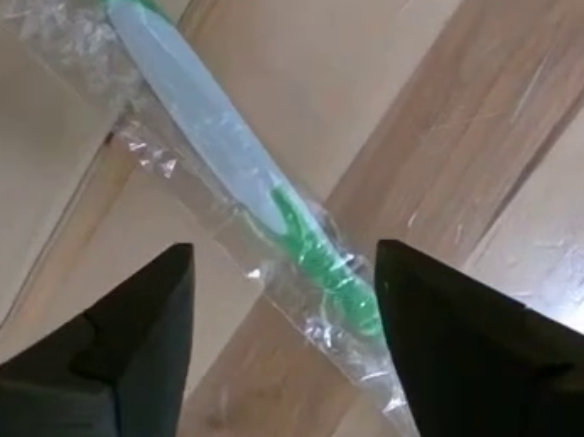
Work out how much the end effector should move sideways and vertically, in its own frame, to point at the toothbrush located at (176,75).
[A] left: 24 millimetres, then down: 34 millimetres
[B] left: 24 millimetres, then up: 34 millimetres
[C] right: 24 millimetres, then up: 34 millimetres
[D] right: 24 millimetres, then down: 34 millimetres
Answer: B
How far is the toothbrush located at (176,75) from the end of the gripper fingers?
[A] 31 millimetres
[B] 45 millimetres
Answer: B
